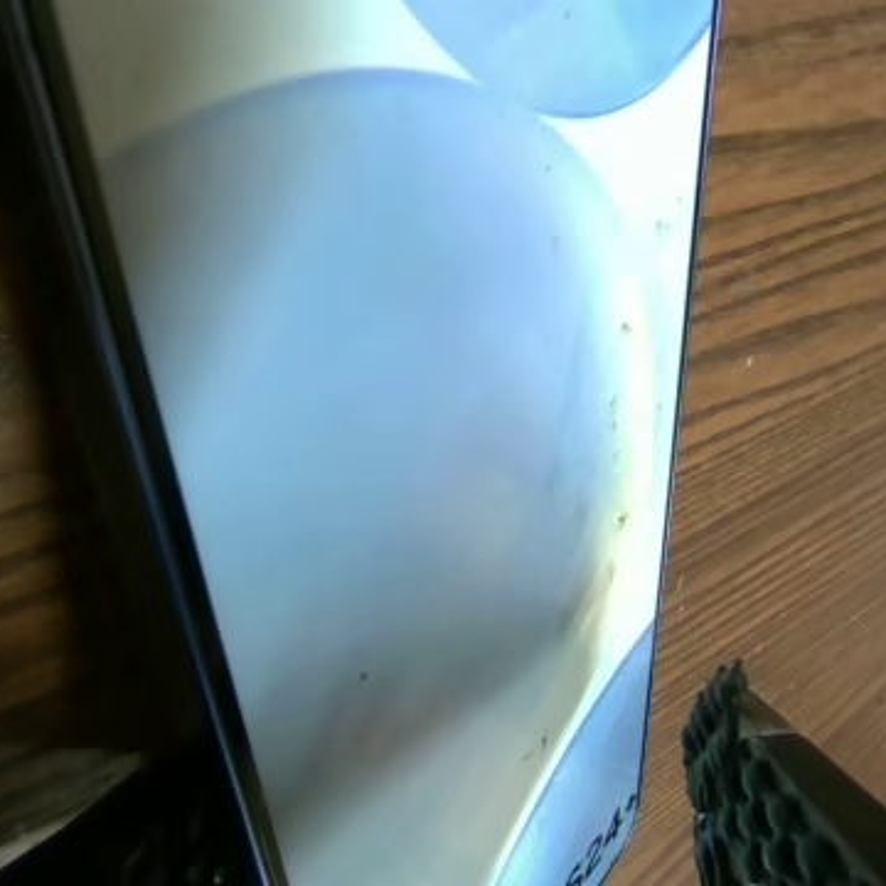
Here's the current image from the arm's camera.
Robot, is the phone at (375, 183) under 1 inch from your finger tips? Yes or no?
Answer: No
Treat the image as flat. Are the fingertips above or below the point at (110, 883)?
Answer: Above
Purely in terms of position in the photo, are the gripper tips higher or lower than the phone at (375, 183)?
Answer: Lower
